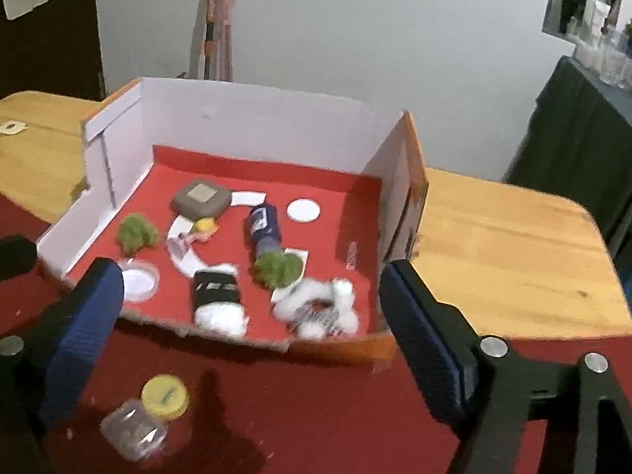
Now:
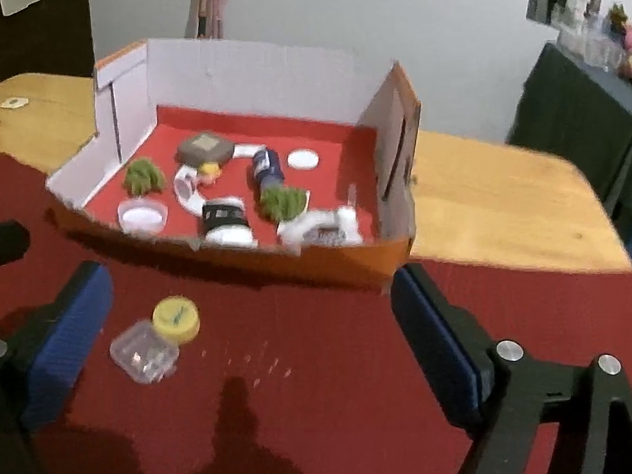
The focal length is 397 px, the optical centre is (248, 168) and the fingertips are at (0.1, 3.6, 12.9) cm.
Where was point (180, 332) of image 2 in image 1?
[168, 412]
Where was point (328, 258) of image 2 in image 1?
[317, 349]
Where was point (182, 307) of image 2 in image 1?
[171, 387]
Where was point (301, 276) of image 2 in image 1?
[292, 356]
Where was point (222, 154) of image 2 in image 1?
[218, 205]
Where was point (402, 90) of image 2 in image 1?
[410, 149]
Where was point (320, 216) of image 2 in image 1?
[316, 287]
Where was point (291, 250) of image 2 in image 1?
[281, 342]
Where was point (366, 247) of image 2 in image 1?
[358, 341]
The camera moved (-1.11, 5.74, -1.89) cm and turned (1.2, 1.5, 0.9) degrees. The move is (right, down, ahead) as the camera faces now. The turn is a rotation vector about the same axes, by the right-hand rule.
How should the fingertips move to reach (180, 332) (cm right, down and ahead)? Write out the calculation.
Same point in image 1: (168, 412)
Lens distortion: too large to triangulate
Depth by eye ≈ 22.2 cm
Right of the camera ≈ -4.1 cm
Down from the camera ≈ 9.9 cm
From the fingertips = (right, down, depth) - fingertips = (-4.1, 9.9, 22.2) - (0.1, 3.6, 12.9) = (-4.2, 6.3, 9.3) cm
If I closed now, would that point be between the fingertips? no
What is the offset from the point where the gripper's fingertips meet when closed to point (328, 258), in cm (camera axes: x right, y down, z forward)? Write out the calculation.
Same point in image 1: (317, 349)
Lens distortion: too large to triangulate
Depth by eye ≈ 23.7 cm
Right of the camera ≈ 4.9 cm
Down from the camera ≈ 5.6 cm
From the fingertips = (right, down, depth) - fingertips = (4.9, 5.6, 23.7) - (0.1, 3.6, 12.9) = (4.8, 2.0, 10.8) cm
If I closed now, would that point be between the fingertips? no
